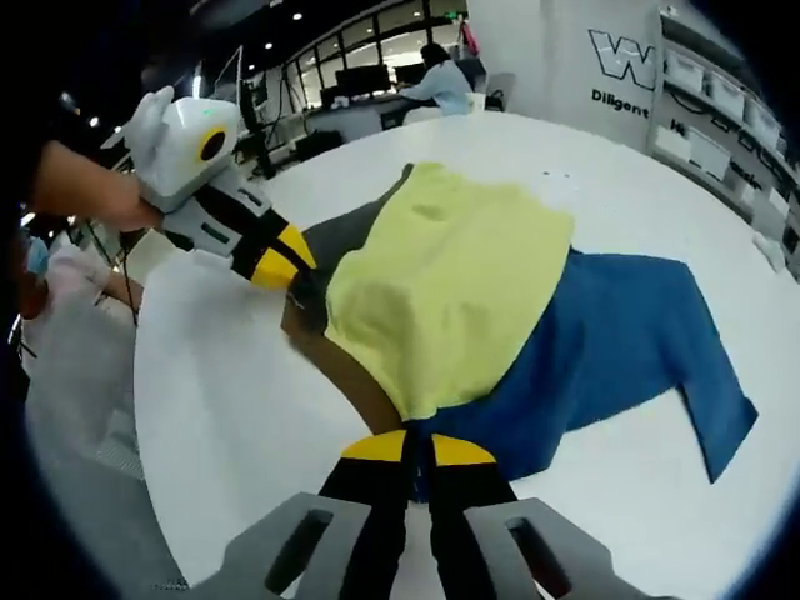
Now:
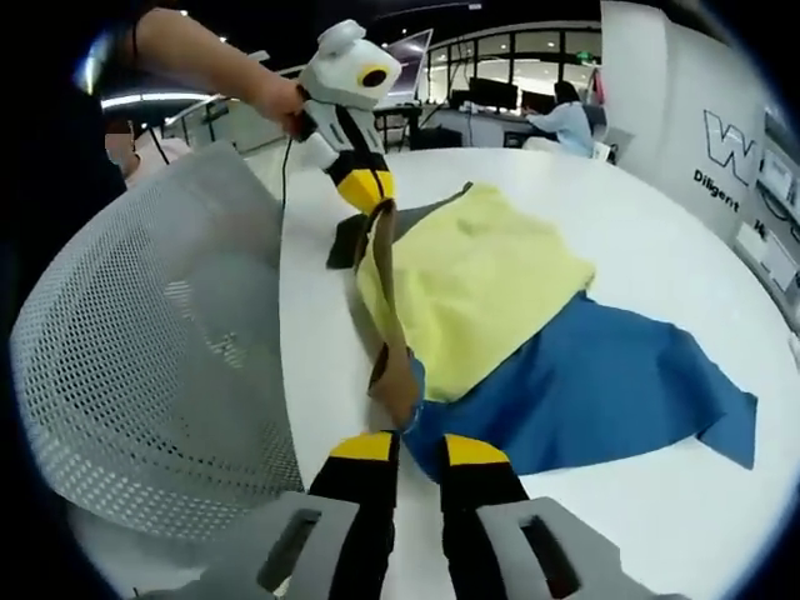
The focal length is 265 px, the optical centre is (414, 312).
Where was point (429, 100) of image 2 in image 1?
[307, 107]
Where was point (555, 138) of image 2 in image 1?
[434, 103]
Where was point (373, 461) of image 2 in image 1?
on the gripper
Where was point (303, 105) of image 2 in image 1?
moved
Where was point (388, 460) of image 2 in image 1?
on the gripper
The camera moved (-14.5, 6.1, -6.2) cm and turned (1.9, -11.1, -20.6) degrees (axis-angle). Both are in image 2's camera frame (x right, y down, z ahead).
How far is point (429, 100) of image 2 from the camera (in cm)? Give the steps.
Match in image 1: (307, 107)
Lens distortion: too large to triangulate
Estimated depth ~ 430.7 cm
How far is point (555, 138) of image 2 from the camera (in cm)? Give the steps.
Match in image 1: (434, 103)
Lens distortion: too large to triangulate
Estimated depth ~ 155.1 cm
